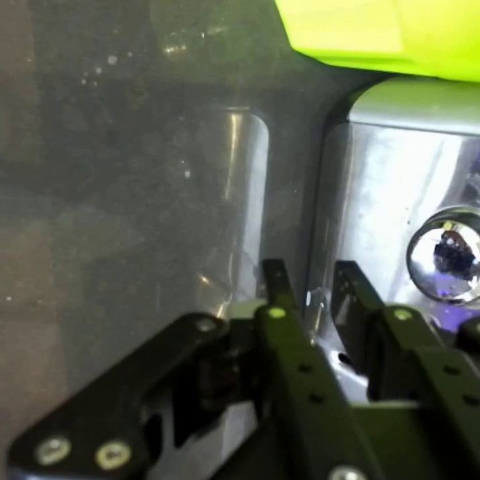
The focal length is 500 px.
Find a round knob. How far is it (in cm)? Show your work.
Location: (463, 257)
Opposite edges: (456, 304), (474, 208)
Apparent size = √((474 - 456)² + (304 - 208)²) = 98 px
Physical size ≈ 3.7 cm
Depth = focal length × physical size / apparent size = 500 × 3.7 / 98 = 18.9 cm
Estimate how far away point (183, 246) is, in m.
0.25
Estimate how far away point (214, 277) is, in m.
0.26
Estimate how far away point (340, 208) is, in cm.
23.7
